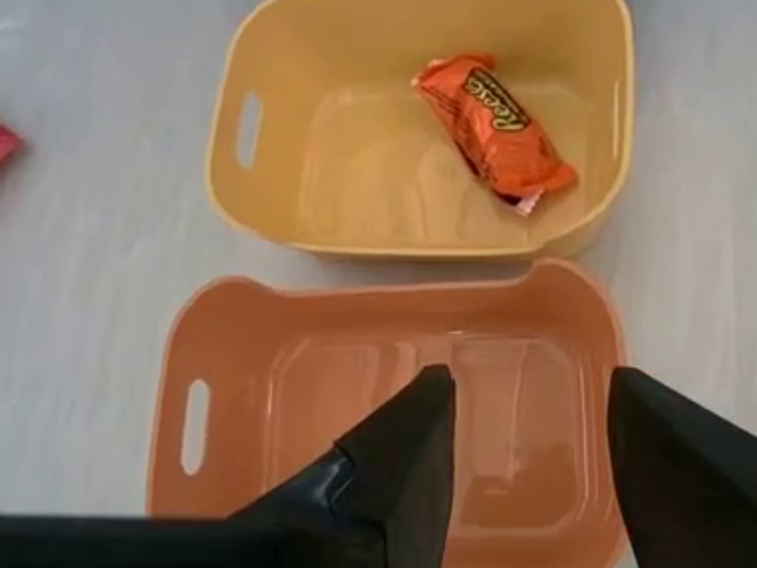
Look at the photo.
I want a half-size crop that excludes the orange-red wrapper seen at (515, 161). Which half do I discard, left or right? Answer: Right
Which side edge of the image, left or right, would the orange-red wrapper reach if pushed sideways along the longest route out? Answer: Left
